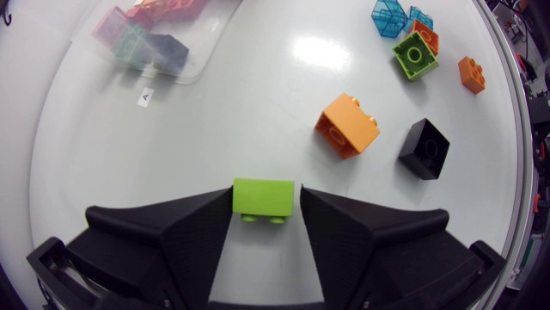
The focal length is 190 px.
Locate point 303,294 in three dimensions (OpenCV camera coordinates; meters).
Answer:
(0.027, 0.112, 0.108)

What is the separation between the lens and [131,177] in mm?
139

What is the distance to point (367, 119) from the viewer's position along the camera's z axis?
0.099 meters

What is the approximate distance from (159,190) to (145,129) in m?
0.055

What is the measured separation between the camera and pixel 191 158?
0.448ft

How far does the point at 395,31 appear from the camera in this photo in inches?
5.24

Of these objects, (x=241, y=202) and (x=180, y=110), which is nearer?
(x=241, y=202)

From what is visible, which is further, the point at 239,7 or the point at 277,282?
the point at 239,7

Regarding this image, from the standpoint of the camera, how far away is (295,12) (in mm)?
157

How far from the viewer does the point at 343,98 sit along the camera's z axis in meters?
0.103

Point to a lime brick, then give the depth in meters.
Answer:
[262,195], 0.091 meters

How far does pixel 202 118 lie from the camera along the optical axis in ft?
0.466

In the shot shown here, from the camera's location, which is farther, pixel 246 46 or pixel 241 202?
pixel 246 46

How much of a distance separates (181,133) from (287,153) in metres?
0.082

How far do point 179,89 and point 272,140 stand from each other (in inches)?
3.61

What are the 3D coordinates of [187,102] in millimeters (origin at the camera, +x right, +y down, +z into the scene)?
(-64, -31, 147)

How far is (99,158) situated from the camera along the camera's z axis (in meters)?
0.147

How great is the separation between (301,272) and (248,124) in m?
0.113
